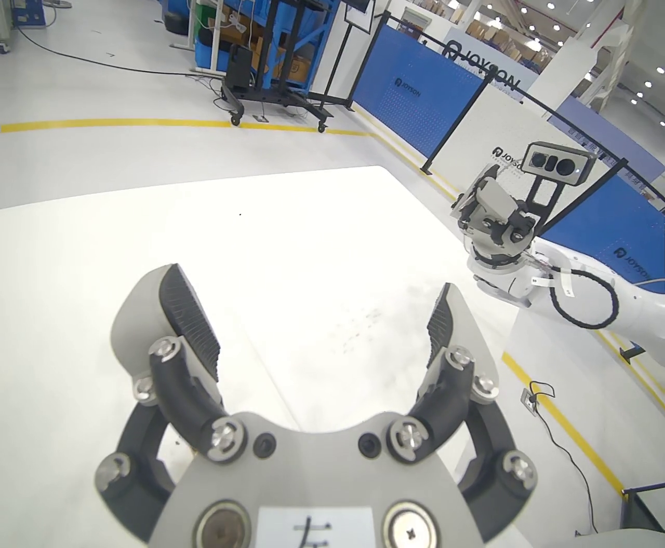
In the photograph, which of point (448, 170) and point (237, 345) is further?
point (448, 170)

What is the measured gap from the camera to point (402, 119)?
9.615 feet

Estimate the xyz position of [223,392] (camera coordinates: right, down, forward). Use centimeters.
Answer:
(-10.8, 12.7, 26.5)

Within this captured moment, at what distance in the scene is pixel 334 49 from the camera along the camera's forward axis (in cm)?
251.0

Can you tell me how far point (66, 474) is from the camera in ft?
0.584

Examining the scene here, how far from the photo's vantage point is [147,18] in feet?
8.712

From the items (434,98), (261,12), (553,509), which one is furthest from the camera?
(434,98)

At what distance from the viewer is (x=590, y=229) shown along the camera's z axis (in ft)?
7.101

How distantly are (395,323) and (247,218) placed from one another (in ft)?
1.025

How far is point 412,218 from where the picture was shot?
2.232 ft

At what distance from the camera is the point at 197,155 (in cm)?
156.0

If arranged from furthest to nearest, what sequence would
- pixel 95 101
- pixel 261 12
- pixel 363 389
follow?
1. pixel 261 12
2. pixel 95 101
3. pixel 363 389

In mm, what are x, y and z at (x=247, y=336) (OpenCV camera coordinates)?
(-96, 77, 310)

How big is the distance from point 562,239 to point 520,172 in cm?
79.9

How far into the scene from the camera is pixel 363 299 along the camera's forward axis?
0.427m

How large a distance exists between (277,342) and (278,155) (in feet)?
6.382

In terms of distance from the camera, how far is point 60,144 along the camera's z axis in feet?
3.893

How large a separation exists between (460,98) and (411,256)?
2885 mm

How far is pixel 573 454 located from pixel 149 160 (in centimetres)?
307.2

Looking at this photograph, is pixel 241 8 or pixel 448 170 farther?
pixel 448 170

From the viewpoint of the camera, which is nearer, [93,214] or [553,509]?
[93,214]

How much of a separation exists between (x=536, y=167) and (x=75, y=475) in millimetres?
561

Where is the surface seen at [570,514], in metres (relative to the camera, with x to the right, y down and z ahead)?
(1.315, 1.277, 1.115)
